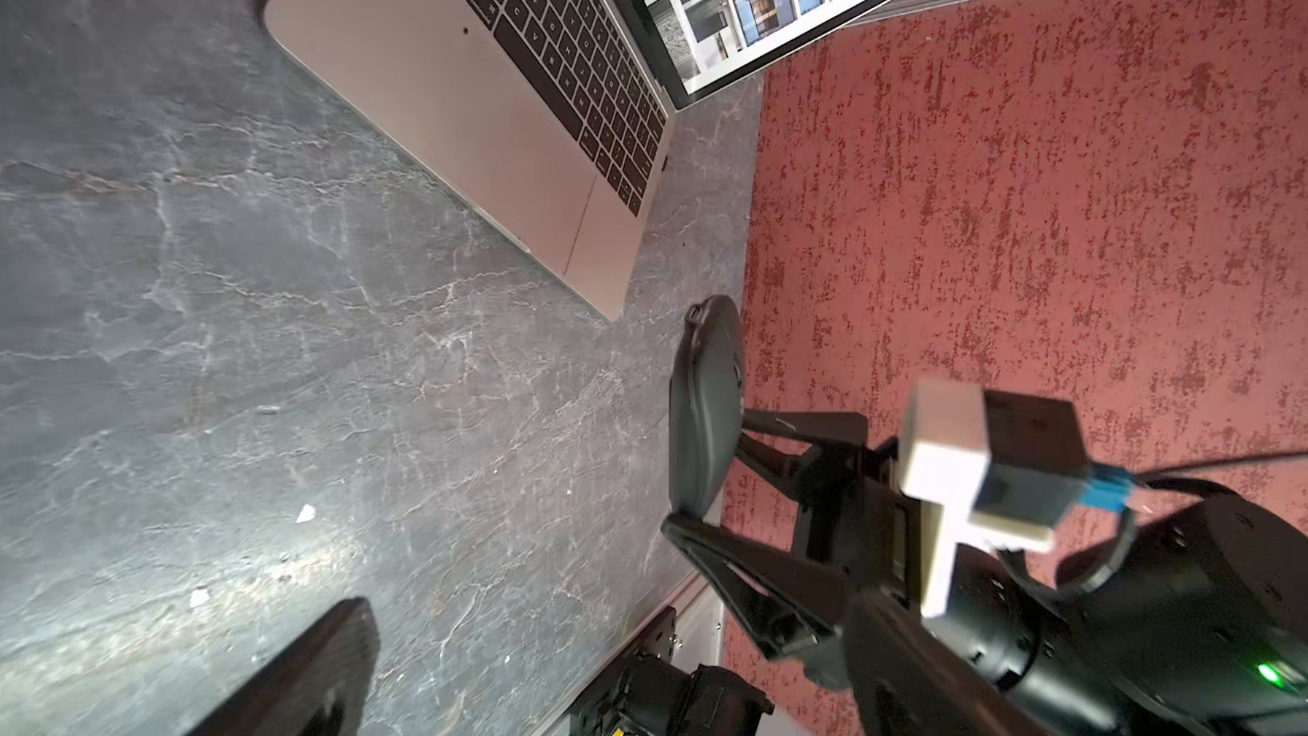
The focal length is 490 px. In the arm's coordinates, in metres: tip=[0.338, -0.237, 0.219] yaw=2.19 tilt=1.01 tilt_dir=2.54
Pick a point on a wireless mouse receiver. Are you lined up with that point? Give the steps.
Wireless mouse receiver: pixel (666, 165)
Spot straight below the gripper: (209, 419)
Gap right in the image ≈ 0.381 m
Gap up in the image ≈ 0.140 m
Image right, in the arm's axes = (cos(yaw), sin(yaw)) = (cos(2.19), sin(2.19)) = (-0.580, 0.814)
Image up, in the arm's axes = (-sin(yaw), cos(yaw)) = (-0.814, -0.580)
Move = gap right · image right + gap up · image up = 0.381 · (-0.580, 0.814) + 0.140 · (-0.814, -0.580) = (-0.335, 0.229) m
Target = tip + move = (0.338, -0.237) + (-0.335, 0.229) = (0.003, -0.008) m
Length of the move = √((-0.335)² + 0.229²) = 0.406 m
Lined up (within 0.02 m)? 0.406 ≥ 0.02, so no
